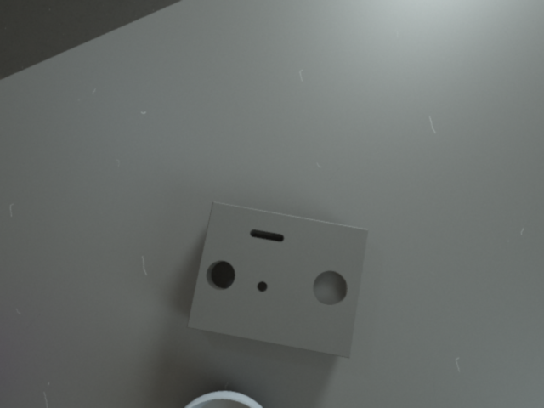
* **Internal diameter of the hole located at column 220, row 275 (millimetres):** 19 millimeters
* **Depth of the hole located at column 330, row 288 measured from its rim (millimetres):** 5 millimeters
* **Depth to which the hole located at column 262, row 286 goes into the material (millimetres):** 7 millimeters
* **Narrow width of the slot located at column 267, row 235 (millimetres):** 5 millimeters
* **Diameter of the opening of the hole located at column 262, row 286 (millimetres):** 7 millimeters
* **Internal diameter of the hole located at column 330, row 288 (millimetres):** 23 millimeters
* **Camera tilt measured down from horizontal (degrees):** 81 deg
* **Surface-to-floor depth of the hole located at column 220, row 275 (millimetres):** 22 millimeters
